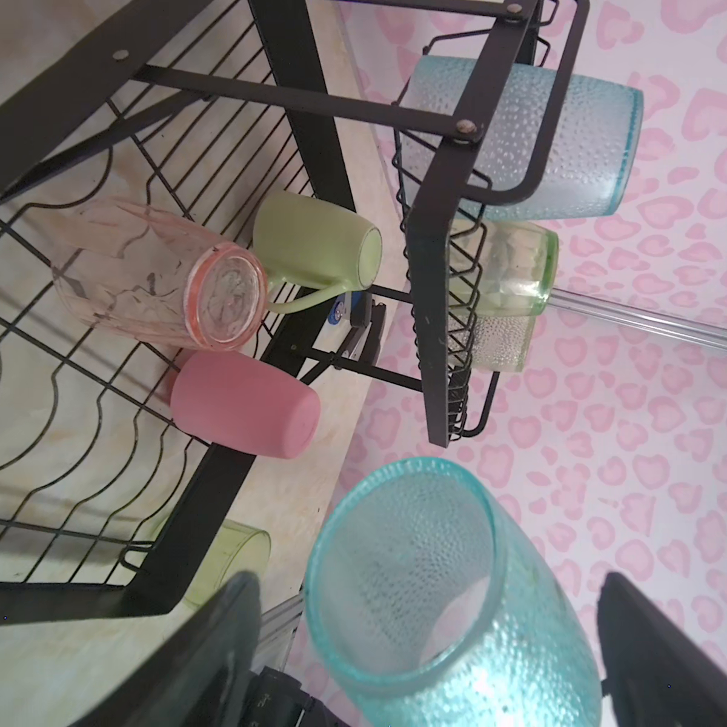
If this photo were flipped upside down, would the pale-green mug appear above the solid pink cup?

no

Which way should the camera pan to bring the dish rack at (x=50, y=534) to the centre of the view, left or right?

left

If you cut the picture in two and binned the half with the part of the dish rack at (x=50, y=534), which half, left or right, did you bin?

left

